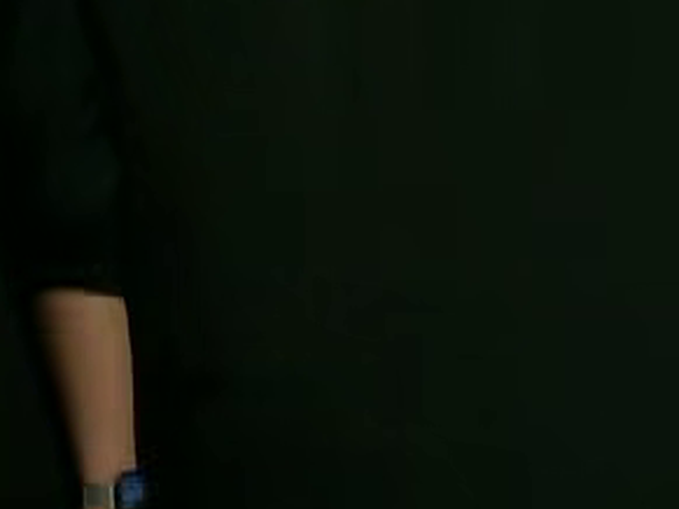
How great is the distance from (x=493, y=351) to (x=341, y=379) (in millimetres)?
157

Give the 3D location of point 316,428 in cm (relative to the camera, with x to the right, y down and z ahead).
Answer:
(-2.4, 17.7, 91.2)

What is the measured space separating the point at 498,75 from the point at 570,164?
114mm

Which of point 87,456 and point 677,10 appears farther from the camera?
point 677,10

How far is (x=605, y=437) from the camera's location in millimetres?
975

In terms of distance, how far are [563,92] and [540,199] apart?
0.104 m

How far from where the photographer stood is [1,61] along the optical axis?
0.664 meters

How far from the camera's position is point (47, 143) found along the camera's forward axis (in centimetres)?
68.1

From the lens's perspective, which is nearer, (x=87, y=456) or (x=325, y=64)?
(x=87, y=456)

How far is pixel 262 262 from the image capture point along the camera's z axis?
35.16 inches

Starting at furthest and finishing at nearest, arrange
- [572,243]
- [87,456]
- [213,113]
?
[572,243], [213,113], [87,456]

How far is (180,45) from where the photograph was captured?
2.844 feet

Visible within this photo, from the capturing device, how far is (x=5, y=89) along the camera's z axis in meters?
0.668

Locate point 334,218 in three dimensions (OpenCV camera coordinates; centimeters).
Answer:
(-0.7, -3.3, 90.5)

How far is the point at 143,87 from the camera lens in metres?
0.863

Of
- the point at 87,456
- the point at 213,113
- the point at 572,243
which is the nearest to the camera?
the point at 87,456

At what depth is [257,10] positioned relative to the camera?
0.878m

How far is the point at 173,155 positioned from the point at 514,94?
334 mm

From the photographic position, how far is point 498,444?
0.950m

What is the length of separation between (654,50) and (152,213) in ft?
1.685

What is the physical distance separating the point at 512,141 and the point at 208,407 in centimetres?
39.5

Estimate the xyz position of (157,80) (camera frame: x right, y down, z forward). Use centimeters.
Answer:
(-17.2, -16.2, 86.5)
